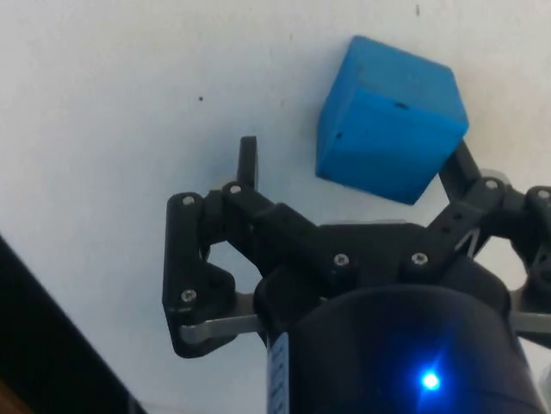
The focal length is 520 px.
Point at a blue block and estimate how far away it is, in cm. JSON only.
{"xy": [393, 116], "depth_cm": 19.7}
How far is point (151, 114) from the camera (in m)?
0.285
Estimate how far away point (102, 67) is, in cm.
26.8
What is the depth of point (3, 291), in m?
0.415
